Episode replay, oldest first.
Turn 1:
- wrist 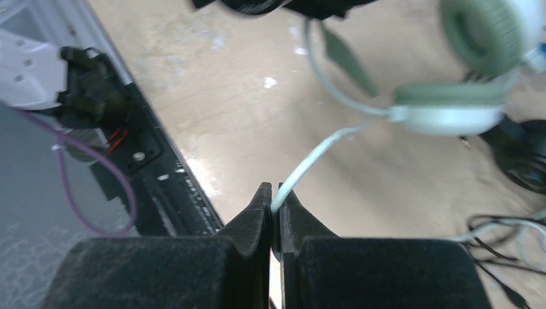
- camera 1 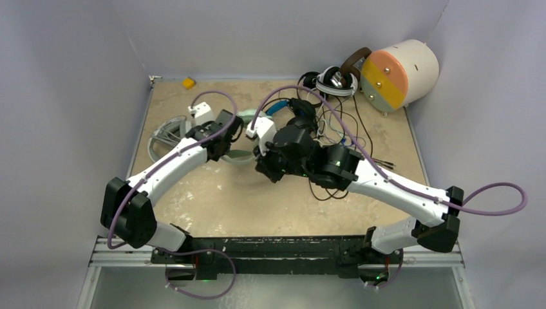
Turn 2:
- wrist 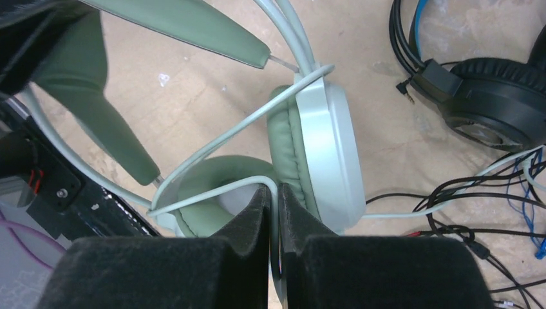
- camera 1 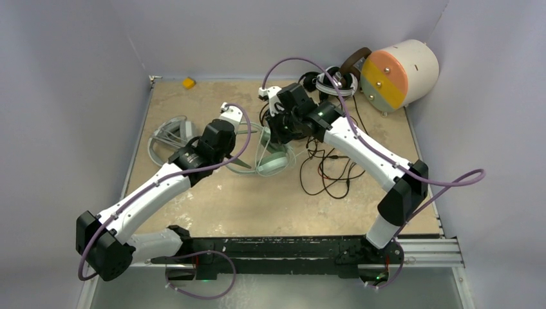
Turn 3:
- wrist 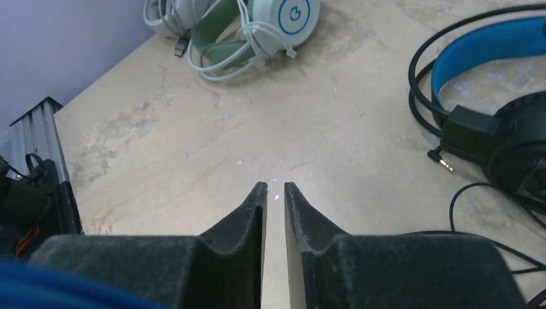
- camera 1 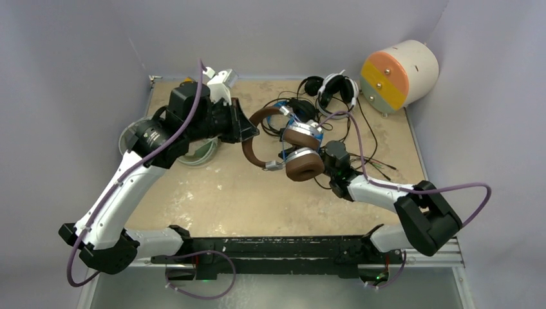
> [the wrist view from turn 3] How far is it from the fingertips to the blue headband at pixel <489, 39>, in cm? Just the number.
28.7
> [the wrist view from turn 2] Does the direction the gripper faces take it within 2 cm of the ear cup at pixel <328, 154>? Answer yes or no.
no
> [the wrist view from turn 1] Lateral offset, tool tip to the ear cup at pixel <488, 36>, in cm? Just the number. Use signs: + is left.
-19.3
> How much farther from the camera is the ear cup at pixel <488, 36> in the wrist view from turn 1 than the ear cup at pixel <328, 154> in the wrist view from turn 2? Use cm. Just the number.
11.7
